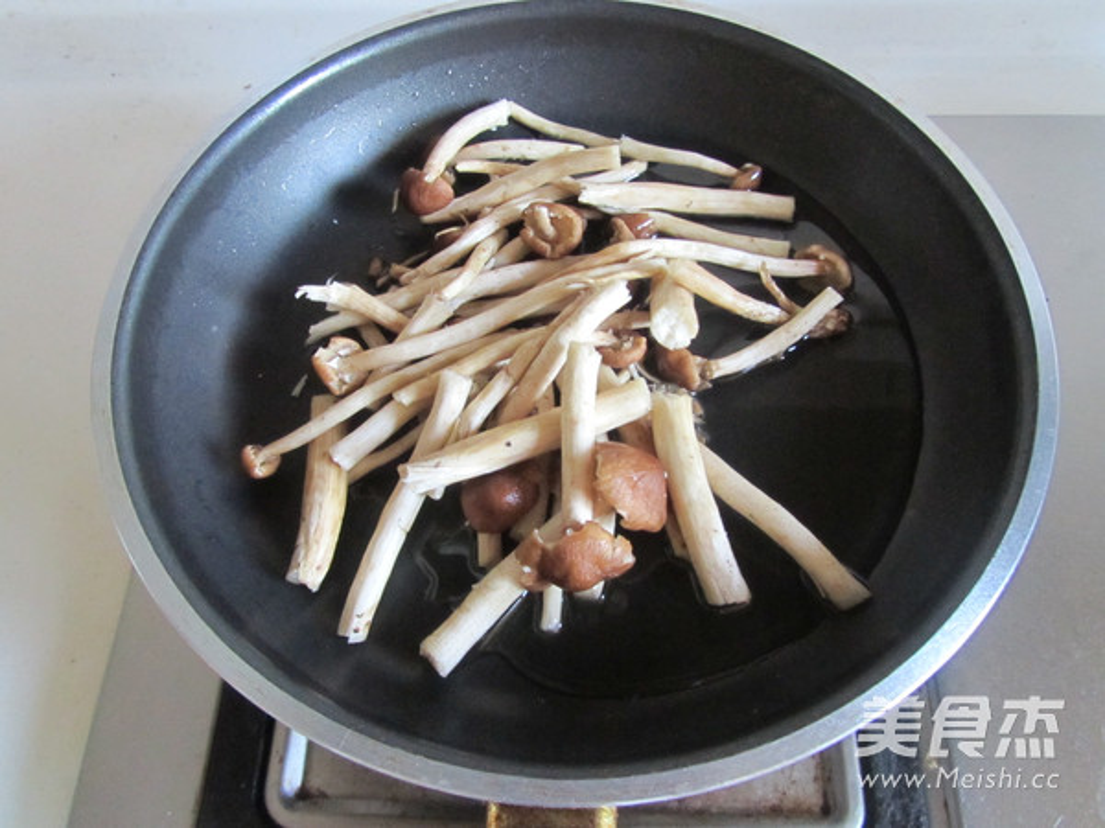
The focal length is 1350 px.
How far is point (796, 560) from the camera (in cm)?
39.8
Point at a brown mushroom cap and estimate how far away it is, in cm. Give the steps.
Location: (577, 558)
Edges: (522, 563), (632, 552)
Size in the image = sqrt((632 - 522)**2 + (563 - 552)**2) = 111 px
Actual size ~ 3.0 cm
Distance = focal length * actual size / size in the image = 1350 * 3.0 / 111 = 36.5 cm
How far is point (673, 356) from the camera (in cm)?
41.9
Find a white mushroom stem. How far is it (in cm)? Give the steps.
Location: (494, 317)
Edges: (347, 368), (656, 265)
Size in the image = sqrt((656 - 347)**2 + (368 - 265)**2) = 326 px
Actual size ~ 10.3 cm
Distance = focal length * actual size / size in the image = 1350 * 10.3 / 326 = 42.7 cm
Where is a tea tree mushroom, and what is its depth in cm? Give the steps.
Location: (398, 516)
Edges: (347, 637), (459, 374)
Size in the image = sqrt((459 - 347)**2 + (637 - 374)**2) = 286 px
Actual size ~ 8.3 cm
Distance = focal length * actual size / size in the image = 1350 * 8.3 / 286 = 39.2 cm
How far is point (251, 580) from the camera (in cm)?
39.8
